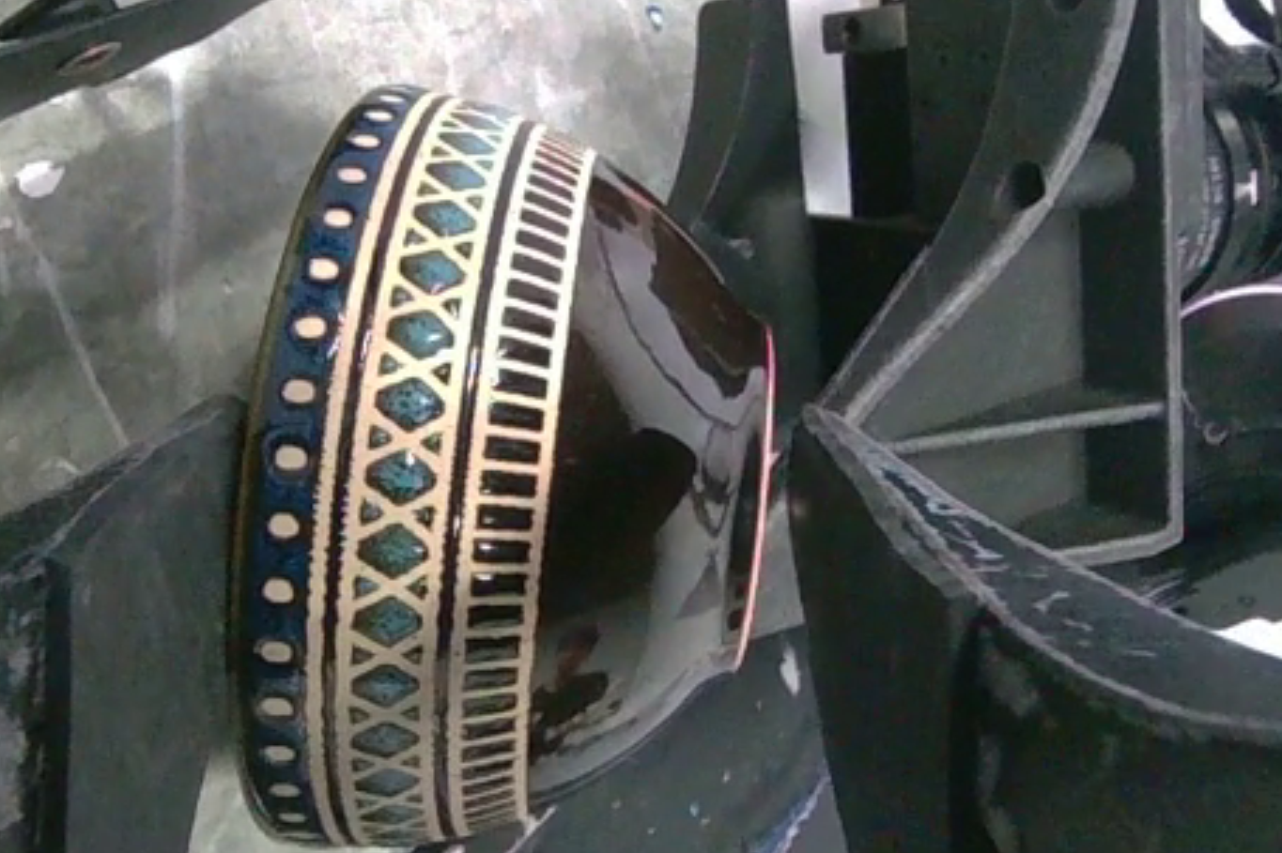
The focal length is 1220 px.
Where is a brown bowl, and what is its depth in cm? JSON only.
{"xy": [508, 412], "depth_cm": 12.6}
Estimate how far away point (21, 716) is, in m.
0.08
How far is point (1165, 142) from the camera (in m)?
0.19
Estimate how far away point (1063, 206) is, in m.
0.19
